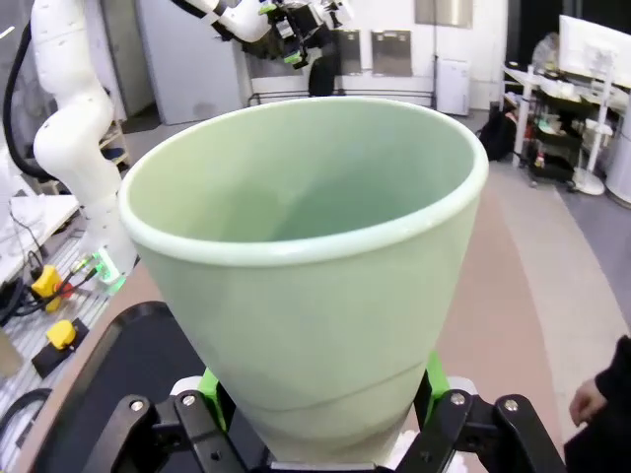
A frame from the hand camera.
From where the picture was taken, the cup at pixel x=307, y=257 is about 5.0 cm away.
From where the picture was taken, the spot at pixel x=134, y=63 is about 430.4 cm away.
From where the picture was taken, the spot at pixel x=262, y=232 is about 12.7 cm away.
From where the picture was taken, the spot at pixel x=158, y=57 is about 341.2 cm away.
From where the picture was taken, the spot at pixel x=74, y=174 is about 54.1 cm away.
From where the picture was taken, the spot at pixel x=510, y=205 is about 205.5 cm away.
